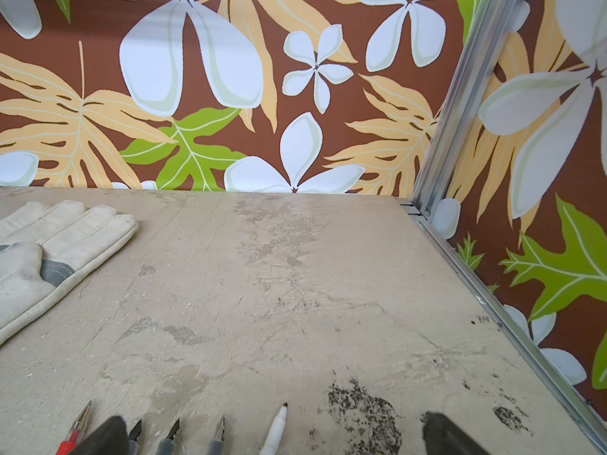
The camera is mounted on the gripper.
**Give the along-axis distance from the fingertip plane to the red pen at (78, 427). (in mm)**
approx. 61 mm

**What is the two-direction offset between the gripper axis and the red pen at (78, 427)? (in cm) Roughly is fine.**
left: 12 cm, down: 8 cm

